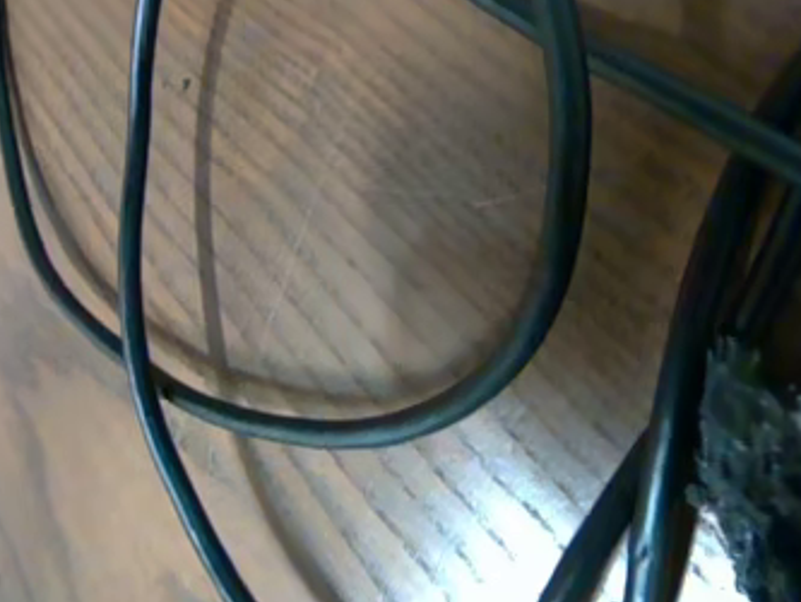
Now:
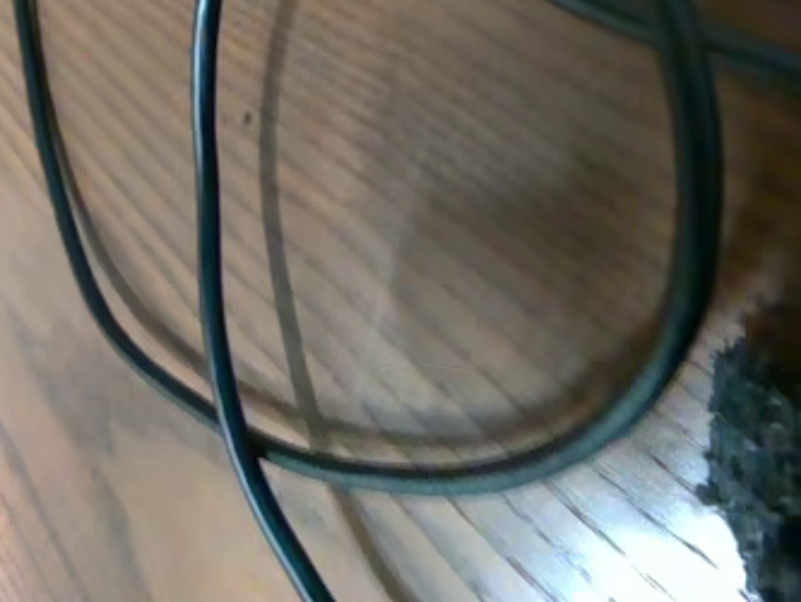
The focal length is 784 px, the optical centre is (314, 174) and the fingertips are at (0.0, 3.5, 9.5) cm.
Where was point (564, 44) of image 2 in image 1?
[472, 46]
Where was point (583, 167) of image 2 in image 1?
[477, 163]
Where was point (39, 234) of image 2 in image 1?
out of view
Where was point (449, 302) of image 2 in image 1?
[348, 272]
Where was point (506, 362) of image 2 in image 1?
[390, 330]
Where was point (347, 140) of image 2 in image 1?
[274, 114]
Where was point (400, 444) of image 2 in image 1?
[292, 396]
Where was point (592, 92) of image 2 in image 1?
[491, 93]
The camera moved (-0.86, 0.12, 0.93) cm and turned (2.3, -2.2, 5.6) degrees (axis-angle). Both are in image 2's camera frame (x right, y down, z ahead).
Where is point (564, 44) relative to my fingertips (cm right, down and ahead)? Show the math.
Same point in image 1: (472, 46)
Lens distortion: small
Corrected for the turn = (472, 46) rotated by (-2.3, 2.2, -5.6) degrees = (491, 61)
Disparity in x = 491 - 564 = -73 px
Pixels from centre = 491 - 314 = 177 px
Depth = (focal length * move right - pixels from centre * move ahead) / disparity = (784 * (-0.86) - 177 * 0.93) / (-73) = (-674.24 - 164.61) / (-73) = -838.85 / (-73) = 11.5 cm
Right of the camera = (x - centre x) * depth / focal length = (564 - 314) * 11.5 / 784 = 3.7 cm
Down from the camera = (y - centre y) * depth / focal length = (44 - 174) * 11.5 / 784 = -1.9 cm
Offset = (right, down, depth) - fingertips = (3.7, -1.9, 11.5) - (0.0, 3.5, 9.5) = (3.7, -5.4, 2.0) cm
Between the fingers? no
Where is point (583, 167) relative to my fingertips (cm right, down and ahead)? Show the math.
Same point in image 1: (477, 163)
Lens distortion: small
Corrected for the turn = (477, 163) rotated by (-2.3, 2.2, -5.6) degrees = (508, 177)
Disparity in x = 508 - 583 = -75 px
Pixels from centre = 508 - 314 = 194 px
Depth = (focal length * move right - pixels from centre * move ahead) / disparity = (784 * (-0.86) - 194 * 0.93) / (-75) = (-674.24 - 180.42) / (-75) = -854.66 / (-75) = 11.4 cm
Right of the camera = (x - centre x) * depth / focal length = (583 - 314) * 11.4 / 784 = 3.9 cm
Down from the camera = (y - centre y) * depth / focal length = (167 - 174) * 11.4 / 784 = -0.1 cm
Offset = (right, down, depth) - fingertips = (3.9, -0.1, 11.4) - (0.0, 3.5, 9.5) = (3.9, -3.6, 1.9) cm
Between the fingers? no
